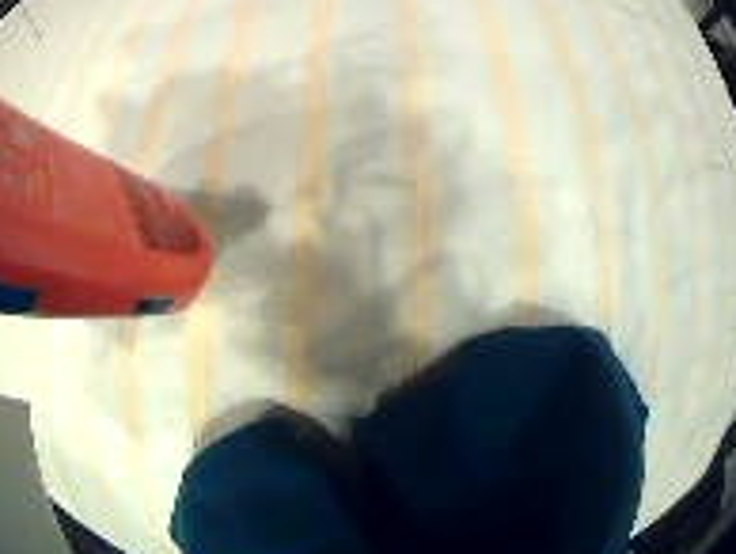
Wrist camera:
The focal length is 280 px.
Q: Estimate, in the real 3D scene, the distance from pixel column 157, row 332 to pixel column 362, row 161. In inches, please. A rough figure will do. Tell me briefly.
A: They're about 7 inches apart.
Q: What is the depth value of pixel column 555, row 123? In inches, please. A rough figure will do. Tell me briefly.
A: I'd estimate 6 inches.
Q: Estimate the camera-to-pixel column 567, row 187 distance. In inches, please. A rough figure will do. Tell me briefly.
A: Approximately 6 inches.
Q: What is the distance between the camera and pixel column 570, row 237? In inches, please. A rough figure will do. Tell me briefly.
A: Depth: 7 inches.
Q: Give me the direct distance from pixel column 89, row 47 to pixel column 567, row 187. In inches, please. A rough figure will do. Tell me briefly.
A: The distance is about 20 inches.
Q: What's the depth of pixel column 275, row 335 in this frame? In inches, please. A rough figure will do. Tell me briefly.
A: The depth is 6 inches.
